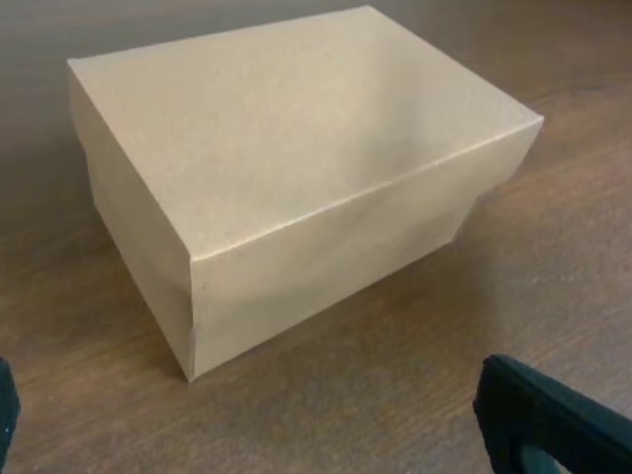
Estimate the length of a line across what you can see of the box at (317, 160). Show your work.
Real span ~ 15.8 cm
Opposite edges: (248, 28), (379, 278)
Span in pixels = sqrt((379 - 248)**2 + (278 - 28)**2) = 282 px
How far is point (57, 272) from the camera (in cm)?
26.2
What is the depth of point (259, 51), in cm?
24.8
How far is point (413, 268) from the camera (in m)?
0.294
